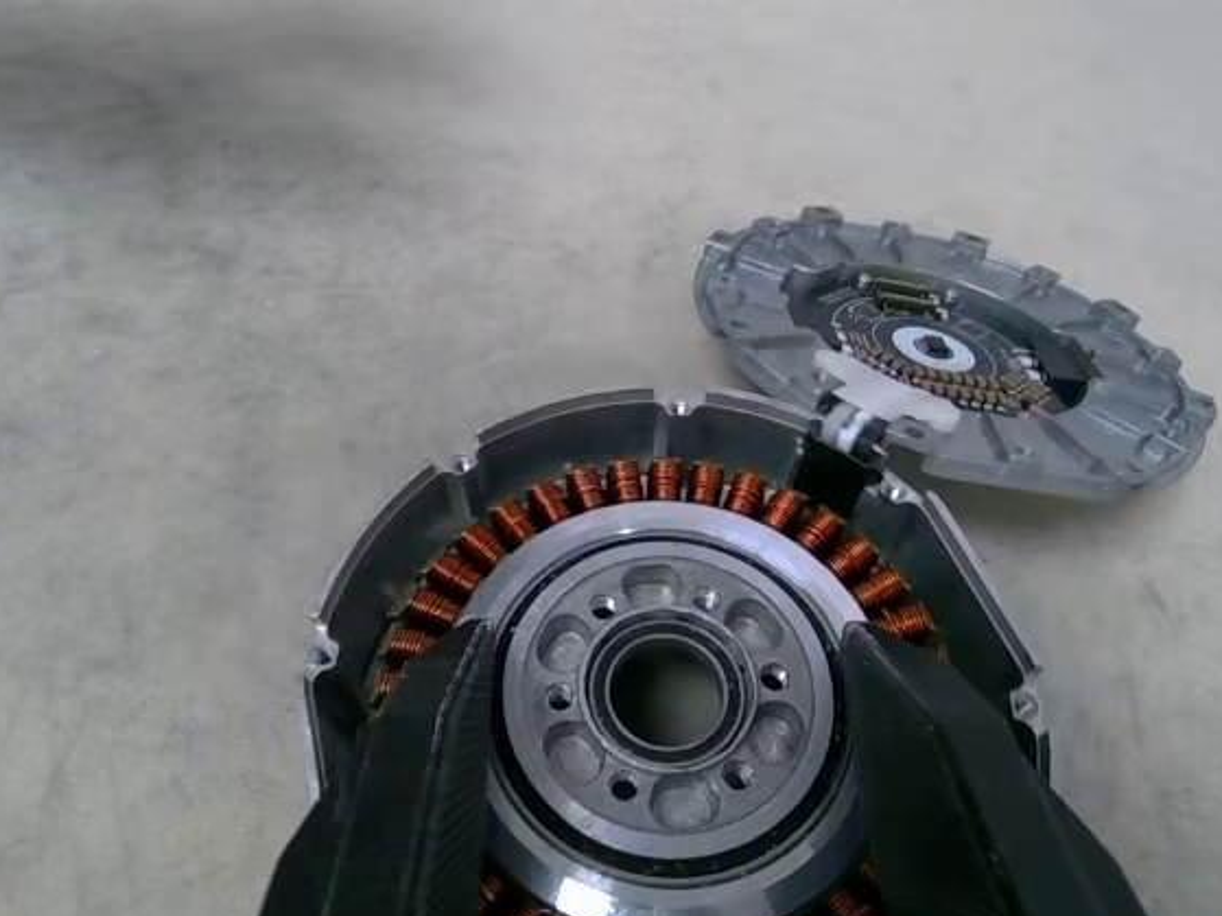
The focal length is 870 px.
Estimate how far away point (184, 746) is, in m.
0.11
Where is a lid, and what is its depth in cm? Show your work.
Pixel: (1017, 381)
Edge pixels: (712, 239), (1188, 466)
Size in the image = sqrt((1188 - 712)^2 + (466 - 239)^2) = 527 px
Real size ≈ 9.0 cm
Distance from the camera = focal length * real size / size in the image = 870 * 9.0 / 527 = 14.9 cm
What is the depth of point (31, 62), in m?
0.24
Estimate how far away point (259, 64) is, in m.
0.24
